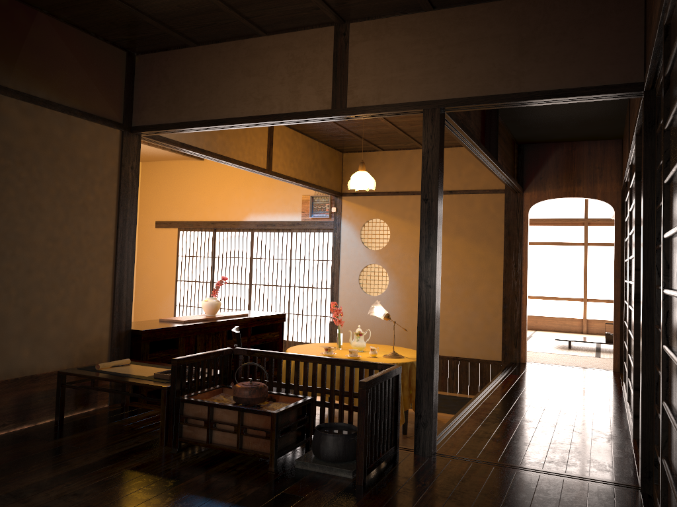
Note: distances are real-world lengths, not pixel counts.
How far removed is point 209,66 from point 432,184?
6.08 feet

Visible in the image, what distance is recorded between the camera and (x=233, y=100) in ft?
13.2

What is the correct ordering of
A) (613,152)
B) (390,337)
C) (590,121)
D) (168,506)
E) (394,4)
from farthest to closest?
1. (390,337)
2. (613,152)
3. (590,121)
4. (394,4)
5. (168,506)

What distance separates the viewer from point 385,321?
7560 millimetres

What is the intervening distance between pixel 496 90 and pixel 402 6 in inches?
29.9

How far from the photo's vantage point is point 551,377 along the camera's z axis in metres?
5.94

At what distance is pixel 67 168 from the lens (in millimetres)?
3881

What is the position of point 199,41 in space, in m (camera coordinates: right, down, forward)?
(-0.98, -1.37, 4.13)

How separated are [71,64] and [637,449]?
14.3 ft

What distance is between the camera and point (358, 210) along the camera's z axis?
7.82m

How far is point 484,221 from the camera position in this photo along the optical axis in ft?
23.4

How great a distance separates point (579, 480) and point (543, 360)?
4.34 meters

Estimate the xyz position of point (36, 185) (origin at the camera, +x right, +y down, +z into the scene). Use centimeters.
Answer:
(-189, -32, 367)

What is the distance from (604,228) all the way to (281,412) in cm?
1321

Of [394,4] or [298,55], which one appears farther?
[298,55]

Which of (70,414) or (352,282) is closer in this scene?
(70,414)

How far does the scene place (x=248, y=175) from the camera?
8.56m

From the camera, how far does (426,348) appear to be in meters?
3.36

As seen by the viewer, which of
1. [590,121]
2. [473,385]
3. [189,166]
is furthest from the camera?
[189,166]

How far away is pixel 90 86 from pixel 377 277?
241 inches

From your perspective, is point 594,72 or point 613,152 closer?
point 594,72

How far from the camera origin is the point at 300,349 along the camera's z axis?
5.57 metres

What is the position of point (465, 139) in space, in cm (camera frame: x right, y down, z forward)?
(92, -70, 424)
